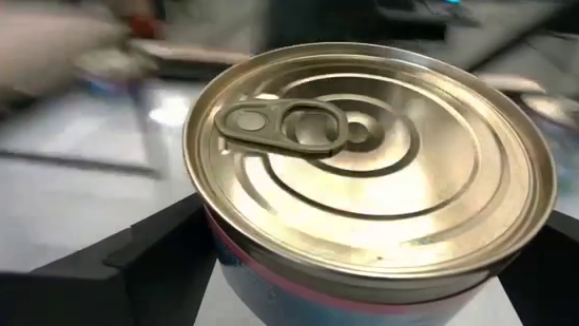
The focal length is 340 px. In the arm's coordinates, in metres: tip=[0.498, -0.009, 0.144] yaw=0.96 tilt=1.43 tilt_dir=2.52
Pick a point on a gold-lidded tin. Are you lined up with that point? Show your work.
Gold-lidded tin: pixel (370, 157)
Going straight down, the gripper lands at: (352, 199)
Offset right in the image ~ 0.000 m
Offset up in the image ~ -0.019 m (measured in the arm's xy plane; from this camera angle, the point appears above the landing spot)
Image right, in the arm's axes = (cos(yaw), sin(yaw)) = (cos(0.96), sin(0.96)) = (0.574, 0.819)
Image up, in the arm's axes = (-sin(yaw), cos(yaw)) = (-0.819, 0.574)
Move = offset right * image right + offset up * image up = 0.000 * (0.574, 0.819) + (-0.019) * (-0.819, 0.574) = (0.016, -0.011) m
New position = tip + move = (0.498, -0.009) + (0.016, -0.011) = (0.514, -0.020) m
Distance to move = sqrt(0.016**2 + (-0.011)**2) = 0.019 m
Lined up (within 0.02 m)? 0.019 < 0.02, so yes
